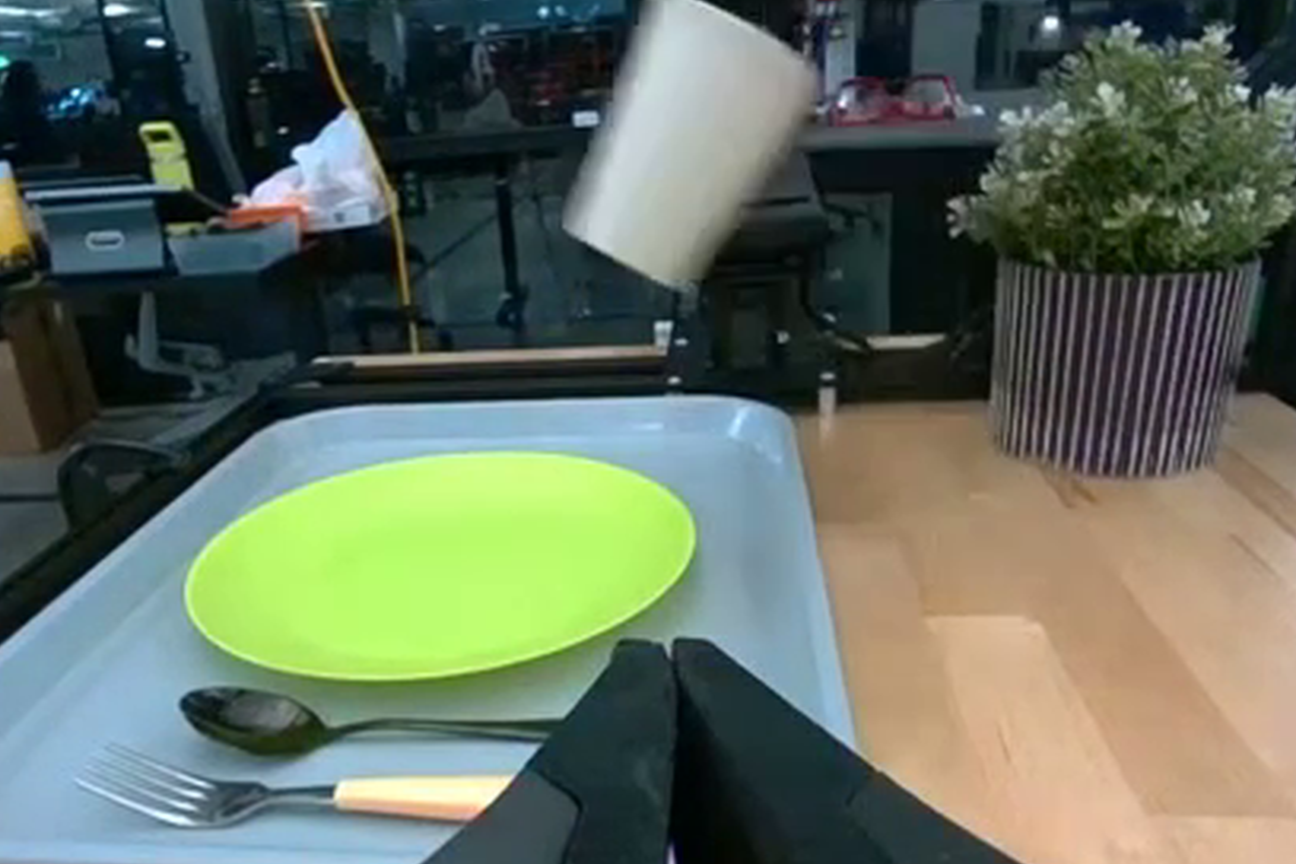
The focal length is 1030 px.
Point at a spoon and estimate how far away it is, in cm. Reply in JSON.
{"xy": [255, 719], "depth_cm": 39.1}
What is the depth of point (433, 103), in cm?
322.3
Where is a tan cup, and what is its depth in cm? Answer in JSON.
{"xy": [713, 96], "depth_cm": 46.6}
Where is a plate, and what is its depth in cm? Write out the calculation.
Location: (439, 563)
Edge pixels: (185, 602), (695, 529)
Span in the image = √((695 − 185)² + (602 − 529)²) = 515 px
Physical span ≈ 24.3 cm
Depth = focal length × physical span / span in the image = 1030 × 24.3 / 515 = 48.6 cm
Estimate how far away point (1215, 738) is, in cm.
37.3
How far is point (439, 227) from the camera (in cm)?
332.2
